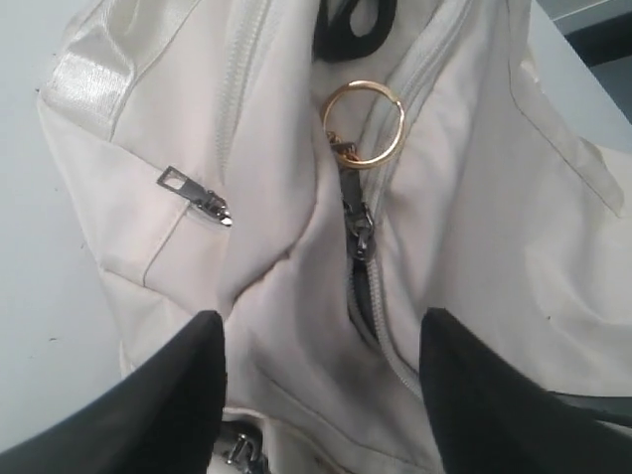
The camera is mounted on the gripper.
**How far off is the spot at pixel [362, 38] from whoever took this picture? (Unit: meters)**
0.169m

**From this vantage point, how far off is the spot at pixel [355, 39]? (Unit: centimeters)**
16.8cm

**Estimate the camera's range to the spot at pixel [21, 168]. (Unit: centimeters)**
23.5cm

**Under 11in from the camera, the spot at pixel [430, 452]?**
yes

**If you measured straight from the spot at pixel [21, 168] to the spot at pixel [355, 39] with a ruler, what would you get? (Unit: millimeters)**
172mm

